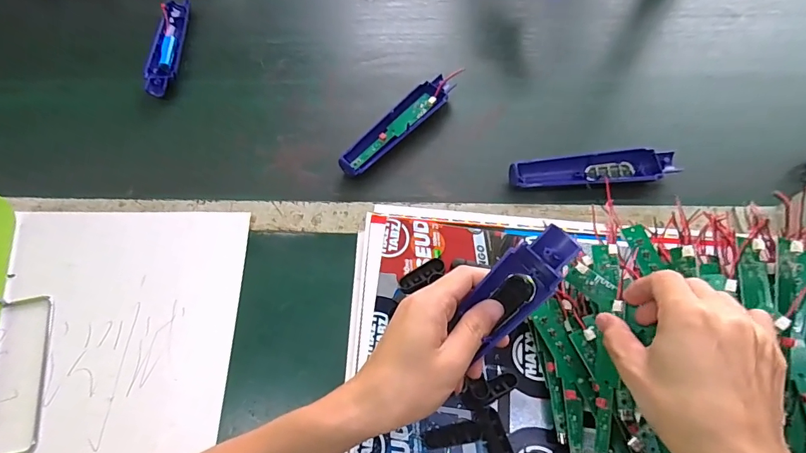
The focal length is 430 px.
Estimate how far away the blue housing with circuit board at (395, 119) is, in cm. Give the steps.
Edge pixels: (342, 170), (463, 69)
Real size ≈ 18.3 cm
Apparent size = sqrt((463 - 342)^2 + (170 - 69)^2) = 158 px
Depth = focal length * real size / apparent size = 430 * 18.3 / 158 = 49.8 cm
